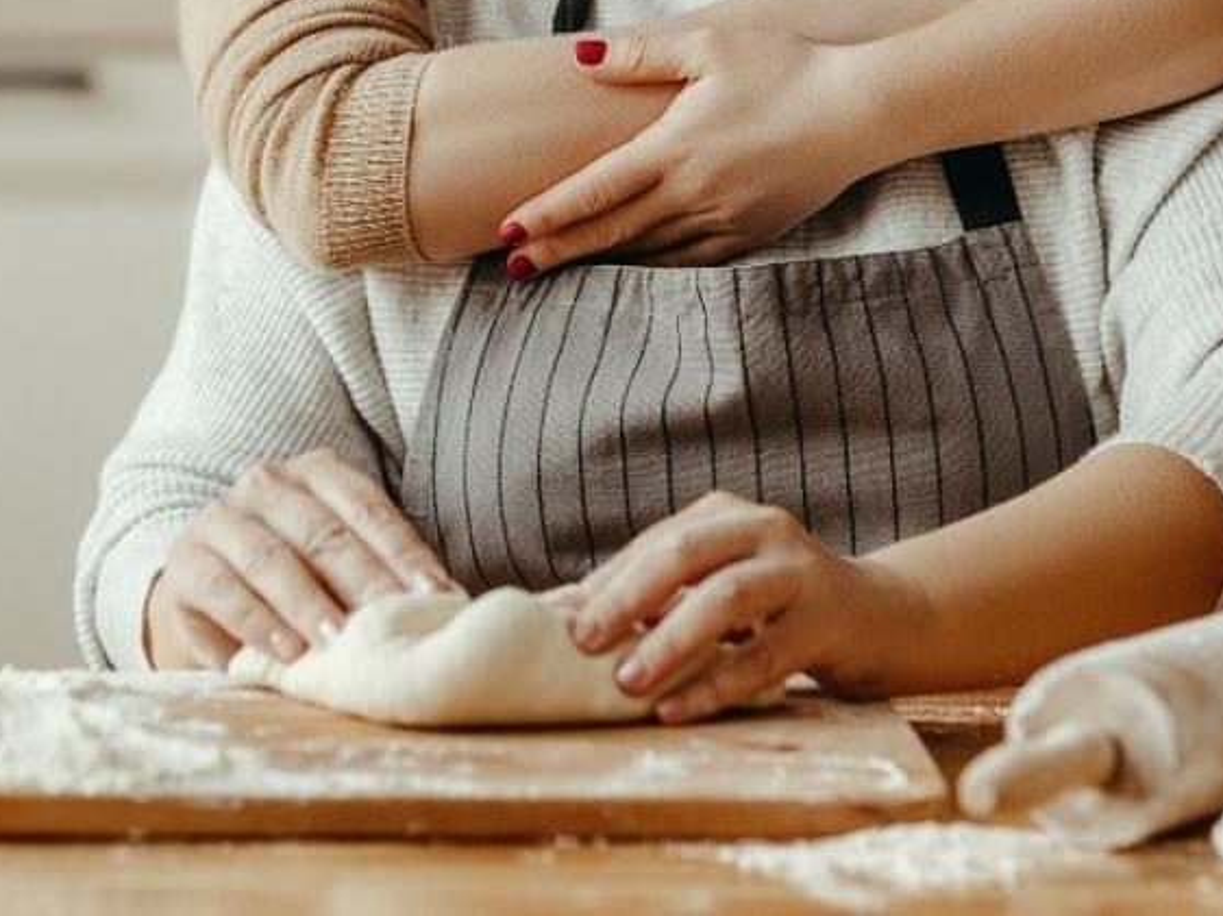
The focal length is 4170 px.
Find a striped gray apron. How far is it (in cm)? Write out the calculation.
Pixel: (749, 362)
Opposite edges: (403, 492), (1036, 257)
Apparent size = √((1036 − 403)² + (492 − 257)²) = 675 px
Real size ≈ 30.6 cm
Distance from the camera = focal length × real size / apparent size = 4170 × 30.6 / 675 = 189.0 cm
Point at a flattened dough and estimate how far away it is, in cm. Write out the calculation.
Pixel: (458, 666)
Opposite edges: (236, 658), (780, 692)
Apparent size = √((780 − 236)² + (692 − 658)²) = 545 px
Real size ≈ 20.6 cm
Distance from the camera = focal length × real size / apparent size = 4170 × 20.6 / 545 = 157.6 cm
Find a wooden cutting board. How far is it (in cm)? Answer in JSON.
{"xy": [338, 782], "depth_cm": 148.3}
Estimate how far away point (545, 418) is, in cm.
190.1
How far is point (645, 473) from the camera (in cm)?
188.8
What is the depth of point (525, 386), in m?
1.91
